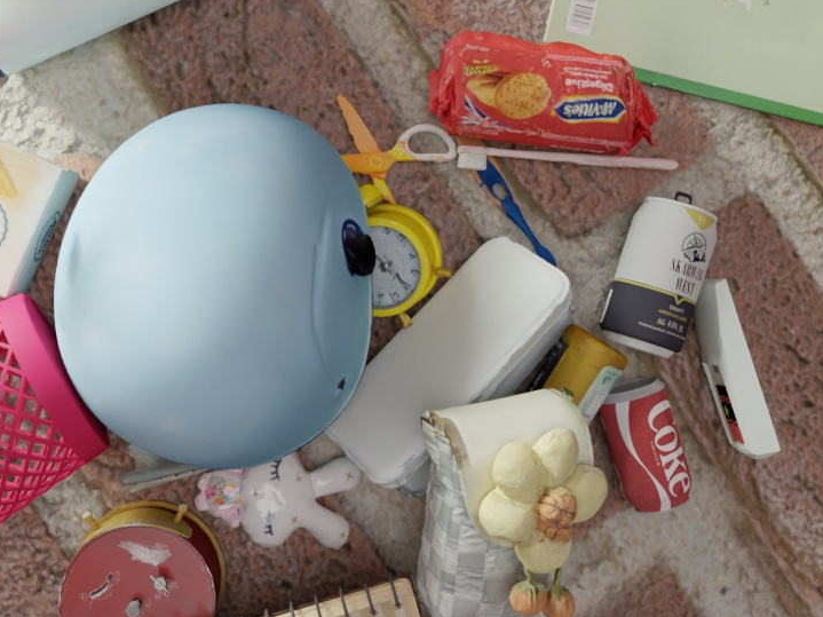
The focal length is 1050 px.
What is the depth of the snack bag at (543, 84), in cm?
80.0
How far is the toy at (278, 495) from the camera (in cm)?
79.4
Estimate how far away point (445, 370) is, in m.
0.762
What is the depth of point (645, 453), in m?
0.785
